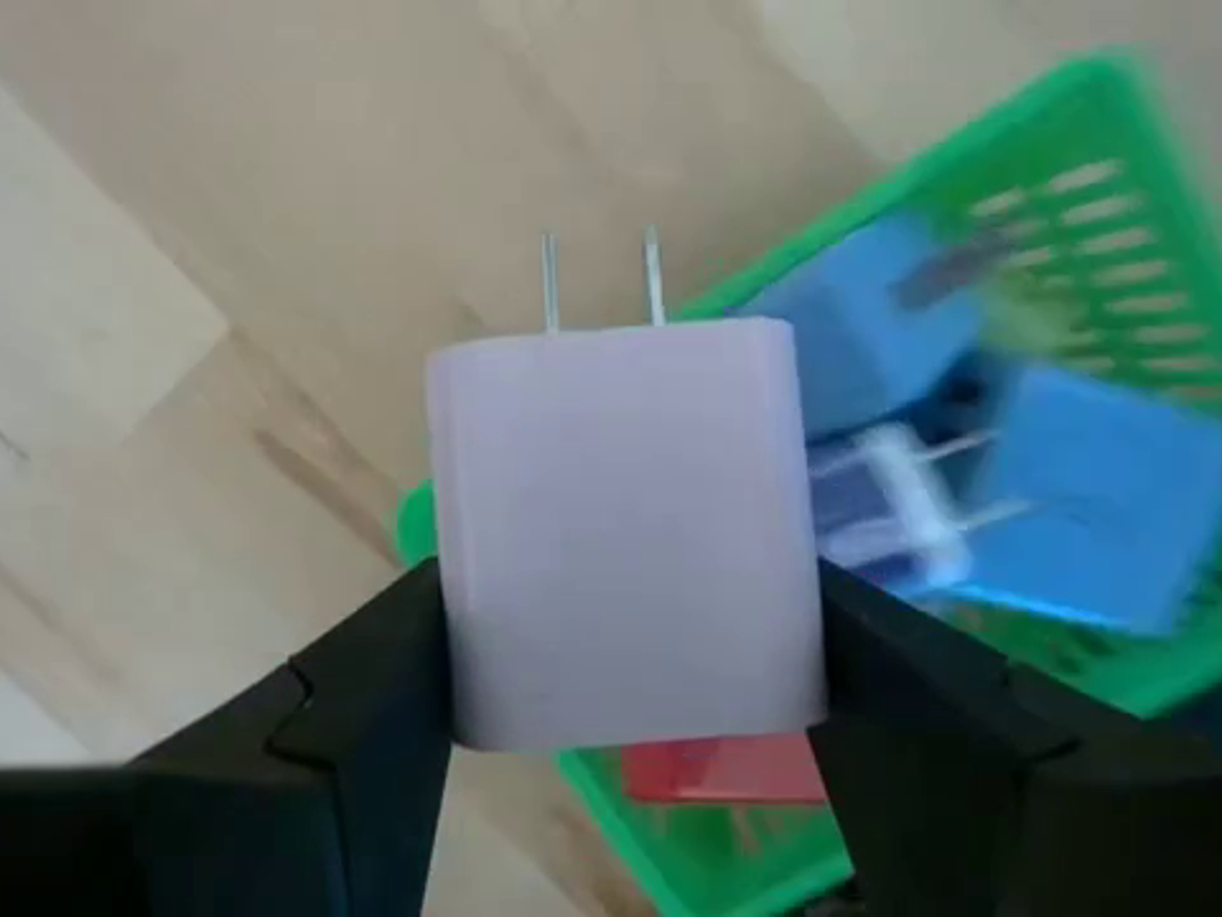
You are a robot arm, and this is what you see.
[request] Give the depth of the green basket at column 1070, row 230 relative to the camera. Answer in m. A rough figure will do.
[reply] Roughly 0.16 m from the viewpoint.
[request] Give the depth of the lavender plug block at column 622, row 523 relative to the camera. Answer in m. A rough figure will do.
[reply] Roughly 0.09 m from the viewpoint.
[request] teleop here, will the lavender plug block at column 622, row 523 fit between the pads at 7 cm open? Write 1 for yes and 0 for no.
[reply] 1
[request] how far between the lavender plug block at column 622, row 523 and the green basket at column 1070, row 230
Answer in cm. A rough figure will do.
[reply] Straight line: 13 cm.
